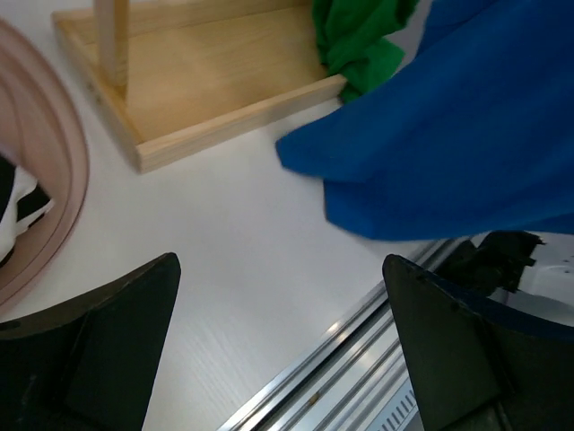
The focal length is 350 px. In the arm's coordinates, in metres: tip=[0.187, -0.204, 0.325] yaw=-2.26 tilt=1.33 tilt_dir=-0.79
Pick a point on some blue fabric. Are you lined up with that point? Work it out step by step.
Blue fabric: pixel (457, 148)
Spot straight below the gripper: (185, 341)
Offset right in the picture ≈ 0.262 m
Offset up in the picture ≈ 0.210 m
Picture right, in the arm's axes = (cos(yaw), sin(yaw)) = (cos(-2.26), sin(-2.26)) = (-0.636, -0.772)
Picture up, in the arm's axes = (-sin(yaw), cos(yaw)) = (0.772, -0.636)
Move = offset right × picture right + offset up × picture up = 0.262 × (-0.636, -0.772) + 0.210 × (0.772, -0.636) = (-0.005, -0.336) m
Goal = tip + move = (0.187, -0.204) + (-0.005, -0.336) = (0.182, -0.540) m
Distance to move = √((-0.005)² + (-0.336)²) = 0.336 m
Lined up (within 0.02 m)? 0.336 ≥ 0.02, so no
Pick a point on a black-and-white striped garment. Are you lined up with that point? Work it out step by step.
Black-and-white striped garment: pixel (24, 202)
Spot straight below the gripper: (185, 341)
Offset right in the picture ≈ -0.183 m
Offset up in the picture ≈ 0.118 m
Picture right, in the arm's axes = (cos(yaw), sin(yaw)) = (cos(-2.26), sin(-2.26)) = (-0.636, -0.772)
Picture up, in the arm's axes = (-sin(yaw), cos(yaw)) = (0.772, -0.636)
Move = offset right × picture right + offset up × picture up = -0.183 × (-0.636, -0.772) + 0.118 × (0.772, -0.636) = (0.207, 0.066) m
Goal = tip + move = (0.187, -0.204) + (0.207, 0.066) = (0.394, -0.138) m
Distance to move = √(0.207² + 0.066²) = 0.217 m
Lined up (within 0.02 m)? 0.217 ≥ 0.02, so no
